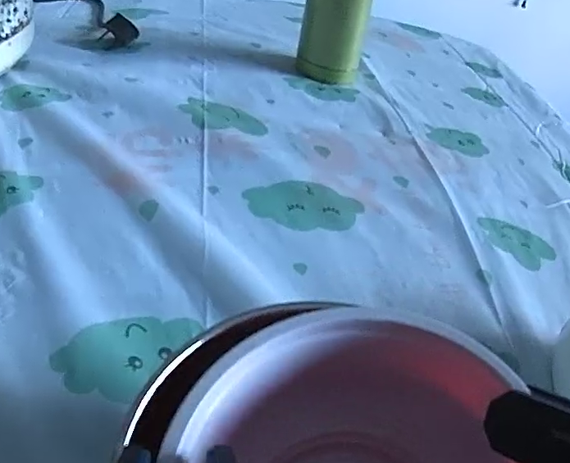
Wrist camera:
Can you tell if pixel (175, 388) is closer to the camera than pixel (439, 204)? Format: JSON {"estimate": true}
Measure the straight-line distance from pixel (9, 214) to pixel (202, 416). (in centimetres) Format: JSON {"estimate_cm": 19.3}
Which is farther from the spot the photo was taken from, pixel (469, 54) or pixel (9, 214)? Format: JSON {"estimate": "pixel (469, 54)"}
